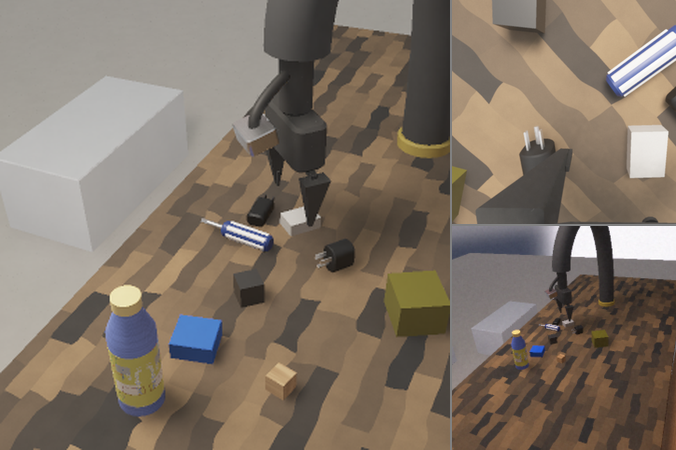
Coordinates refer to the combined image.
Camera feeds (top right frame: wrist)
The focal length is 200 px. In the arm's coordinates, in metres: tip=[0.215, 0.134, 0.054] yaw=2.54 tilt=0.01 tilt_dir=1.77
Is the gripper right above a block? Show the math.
Block: pixel (646, 151)
Spot straight below the gripper: (624, 126)
Offset right in the image ≈ 0.018 m
Offset up in the image ≈ -0.018 m
Image right, in the arm's axes = (cos(yaw), sin(yaw)) = (cos(2.54), sin(2.54)) = (-0.824, 0.566)
Image up, in the arm's axes = (-sin(yaw), cos(yaw)) = (-0.566, -0.824)
Move = offset right × image right + offset up × image up = 0.018 × (-0.824, 0.566) + (-0.018) × (-0.566, -0.824) = (-0.005, 0.025) m
Goal = tip + move = (0.215, 0.134) + (-0.005, 0.025) = (0.210, 0.159) m
Distance to move = √((-0.005)² + 0.025²) = 0.025 m
Lined up (within 0.02 m)? 0.025 ≥ 0.02, so no
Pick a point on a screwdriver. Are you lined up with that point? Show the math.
Screwdriver: pixel (656, 55)
Spot straight below the gripper: (624, 126)
Offset right in the image ≈ 0.017 m
Offset up in the image ≈ 0.067 m
Image right, in the arm's axes = (cos(yaw), sin(yaw)) = (cos(2.54), sin(2.54)) = (-0.824, 0.566)
Image up, in the arm's axes = (-sin(yaw), cos(yaw)) = (-0.566, -0.824)
Move = offset right × image right + offset up × image up = 0.017 × (-0.824, 0.566) + 0.067 × (-0.566, -0.824) = (-0.052, -0.046) m
Goal = tip + move = (0.215, 0.134) + (-0.052, -0.046) = (0.163, 0.088) m
Distance to move = √((-0.052)² + (-0.046)²) = 0.069 m
Lined up (within 0.02 m)? 0.069 ≥ 0.02, so no
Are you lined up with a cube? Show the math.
Cube: pixel (520, 13)
Spot straight below the gripper: (624, 126)
Offset right in the image ≈ -0.086 m
Offset up in the image ≈ 0.094 m
Image right, in the arm's axes = (cos(yaw), sin(yaw)) = (cos(2.54), sin(2.54)) = (-0.824, 0.566)
Image up, in the arm's axes = (-sin(yaw), cos(yaw)) = (-0.566, -0.824)
Move = offset right × image right + offset up × image up = -0.086 × (-0.824, 0.566) + 0.094 × (-0.566, -0.824) = (0.018, -0.126) m
Goal = tip + move = (0.215, 0.134) + (0.018, -0.126) = (0.233, 0.008) m
Distance to move = √(0.018² + (-0.126)²) = 0.127 m
Lined up (within 0.02 m)? 0.127 ≥ 0.02, so no
